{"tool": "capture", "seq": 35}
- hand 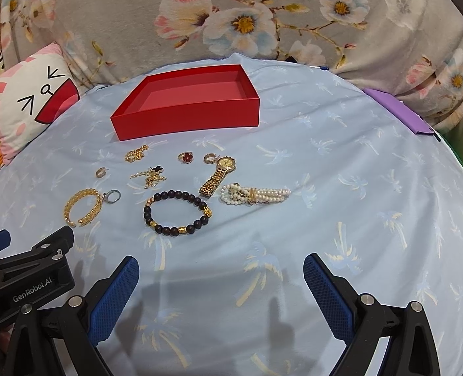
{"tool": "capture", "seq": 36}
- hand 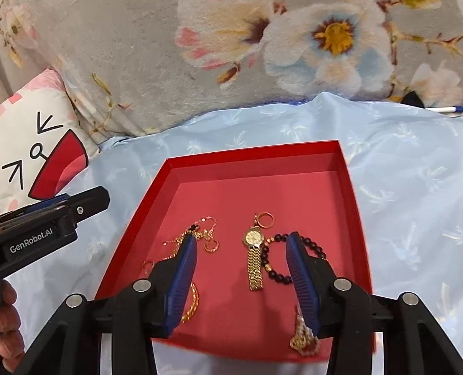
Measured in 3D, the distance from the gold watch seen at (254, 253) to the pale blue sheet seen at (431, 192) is 0.227 metres.
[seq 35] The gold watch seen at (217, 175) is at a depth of 0.236 metres.
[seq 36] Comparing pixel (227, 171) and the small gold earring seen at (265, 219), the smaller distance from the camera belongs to the small gold earring seen at (265, 219).
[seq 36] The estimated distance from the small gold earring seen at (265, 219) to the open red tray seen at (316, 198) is 0.067 metres.
